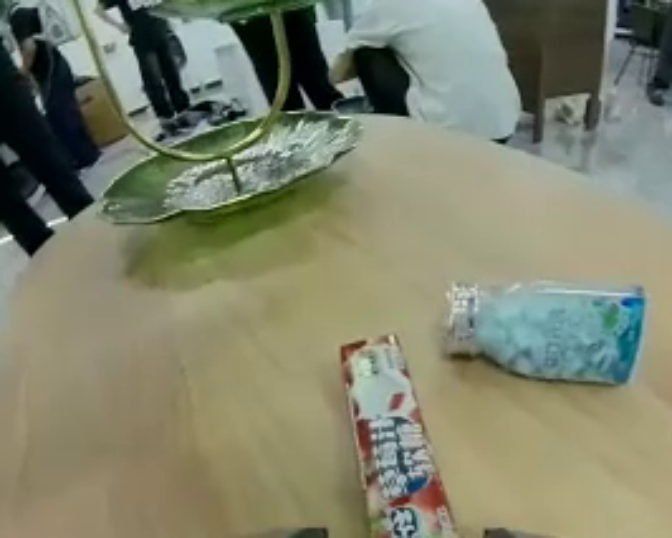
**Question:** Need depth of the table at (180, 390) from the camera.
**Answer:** 18.3 cm

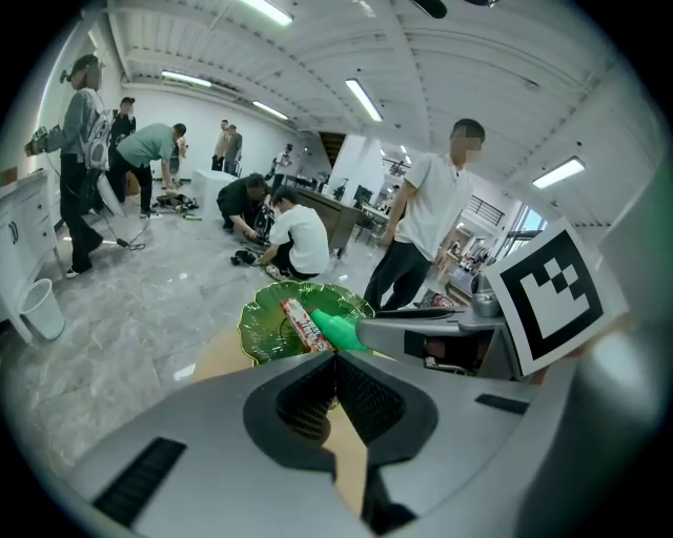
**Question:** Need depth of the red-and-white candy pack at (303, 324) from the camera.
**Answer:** 19.5 cm

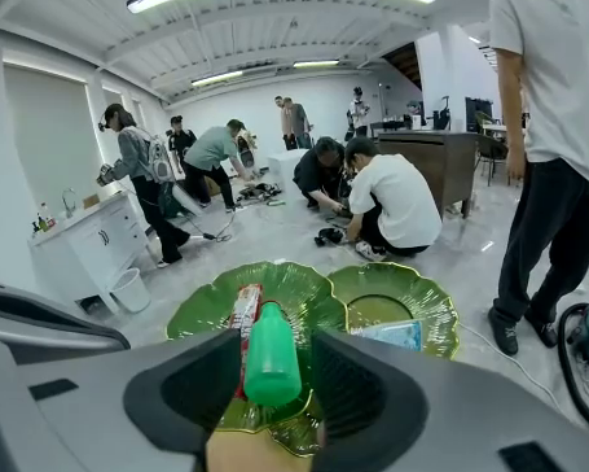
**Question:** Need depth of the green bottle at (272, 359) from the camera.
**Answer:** 10.9 cm

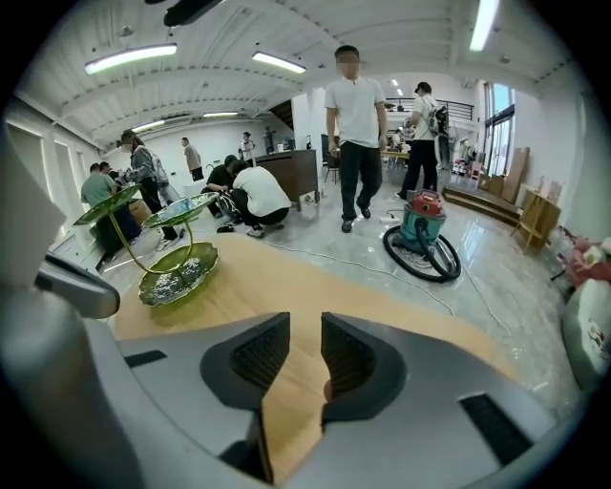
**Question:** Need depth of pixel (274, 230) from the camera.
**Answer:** 149.6 cm

